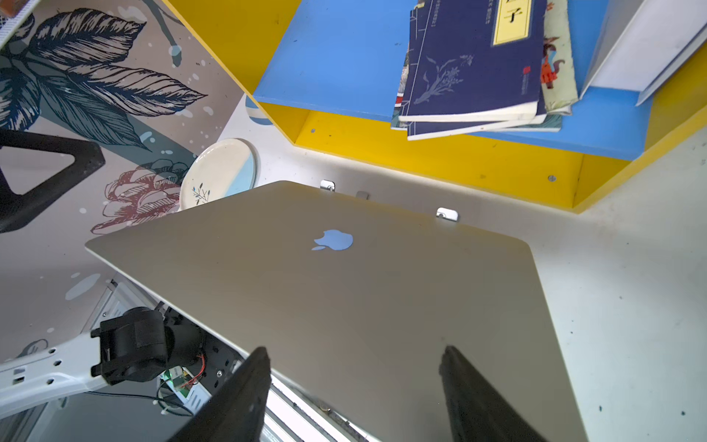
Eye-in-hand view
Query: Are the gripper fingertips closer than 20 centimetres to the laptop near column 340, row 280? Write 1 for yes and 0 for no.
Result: 1
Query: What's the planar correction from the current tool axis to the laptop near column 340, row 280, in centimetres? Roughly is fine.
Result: Left: 1 centimetre, down: 2 centimetres
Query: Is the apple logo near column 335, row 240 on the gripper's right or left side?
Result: Left
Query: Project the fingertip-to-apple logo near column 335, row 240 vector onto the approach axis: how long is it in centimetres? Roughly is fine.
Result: 12 centimetres
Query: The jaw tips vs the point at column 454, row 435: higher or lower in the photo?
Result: Higher
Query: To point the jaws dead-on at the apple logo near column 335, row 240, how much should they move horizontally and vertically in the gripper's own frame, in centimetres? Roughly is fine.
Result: Left: 2 centimetres, down: 2 centimetres
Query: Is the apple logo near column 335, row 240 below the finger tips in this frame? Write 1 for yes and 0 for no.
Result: 0
